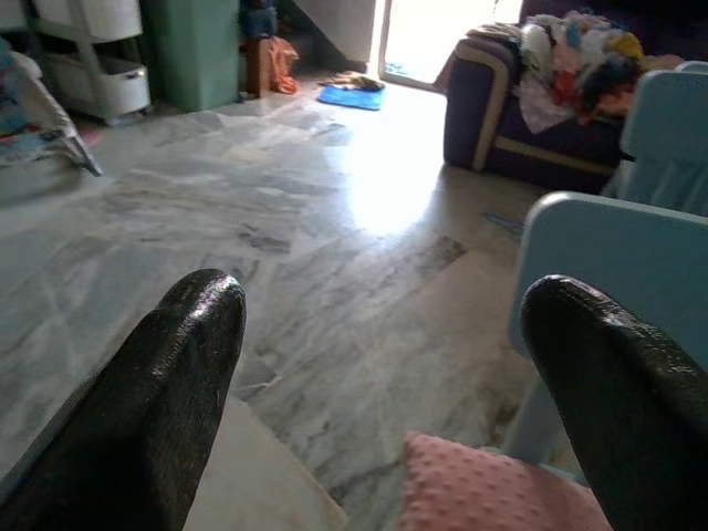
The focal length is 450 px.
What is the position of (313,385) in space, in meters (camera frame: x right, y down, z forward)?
(-0.099, 0.275, 0.998)

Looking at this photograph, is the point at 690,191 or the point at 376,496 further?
the point at 690,191

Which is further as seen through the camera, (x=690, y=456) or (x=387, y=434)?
(x=387, y=434)

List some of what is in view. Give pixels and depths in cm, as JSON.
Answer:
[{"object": "pillow", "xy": [498, 498], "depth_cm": 46.8}]

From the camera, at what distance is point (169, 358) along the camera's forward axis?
6.7 cm

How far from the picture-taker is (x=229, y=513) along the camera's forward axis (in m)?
0.79

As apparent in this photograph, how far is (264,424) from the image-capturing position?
2.999ft

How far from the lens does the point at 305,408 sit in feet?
3.12

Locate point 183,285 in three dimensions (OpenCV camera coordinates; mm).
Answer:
(-35, 5, 89)

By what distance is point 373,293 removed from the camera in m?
1.26

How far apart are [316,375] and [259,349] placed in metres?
0.15

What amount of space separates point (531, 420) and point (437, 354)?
57.4 cm

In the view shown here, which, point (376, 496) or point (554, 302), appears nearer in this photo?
point (554, 302)

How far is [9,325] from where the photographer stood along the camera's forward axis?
1.03 metres

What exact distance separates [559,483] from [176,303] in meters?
0.54

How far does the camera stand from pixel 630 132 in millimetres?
1019

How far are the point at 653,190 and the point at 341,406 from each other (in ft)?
3.02

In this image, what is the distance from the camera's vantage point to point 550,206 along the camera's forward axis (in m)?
0.43
